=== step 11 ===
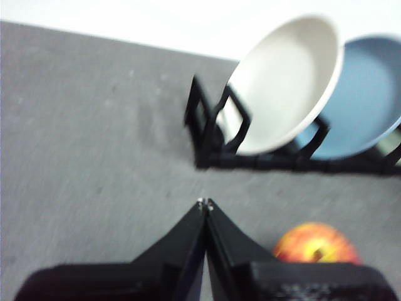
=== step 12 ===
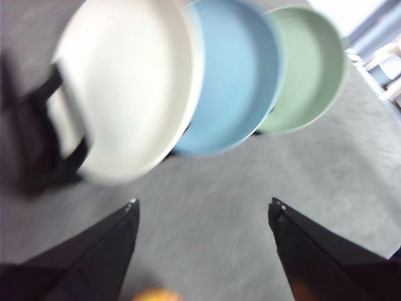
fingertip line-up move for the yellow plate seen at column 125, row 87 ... left 3.5 inches / up 1.1 inches
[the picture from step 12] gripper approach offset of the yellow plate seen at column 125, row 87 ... 8.1 inches
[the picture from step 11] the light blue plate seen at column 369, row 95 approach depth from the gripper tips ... 11.9 inches
